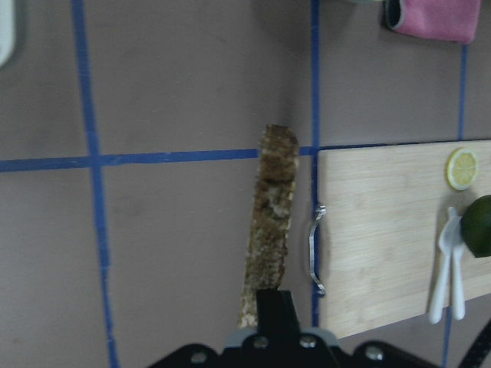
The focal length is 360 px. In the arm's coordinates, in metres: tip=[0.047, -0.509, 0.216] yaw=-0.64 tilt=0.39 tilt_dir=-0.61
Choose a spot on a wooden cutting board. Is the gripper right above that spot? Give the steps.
Wooden cutting board: at (386, 195)
Where the gripper would land: (178, 223)
Offset right in the picture ≈ 0.256 m
Offset up in the picture ≈ 0.013 m
Picture right, in the arm's axes = (cos(yaw), sin(yaw)) = (cos(-0.64), sin(-0.64)) = (0.802, -0.597)
Picture up, in the arm's axes = (-sin(yaw), cos(yaw)) = (0.597, 0.802)
Move = offset right * picture right + offset up * picture up = 0.256 * (0.802, -0.597) + 0.013 * (0.597, 0.802) = (0.213, -0.142) m
Target = tip + move = (0.047, -0.509) + (0.213, -0.142) = (0.260, -0.651) m
Length of the move = sqrt(0.213^2 + (-0.142)^2) = 0.256 m
Lined up (within 0.02 m)? 0.256 >= 0.02, so no
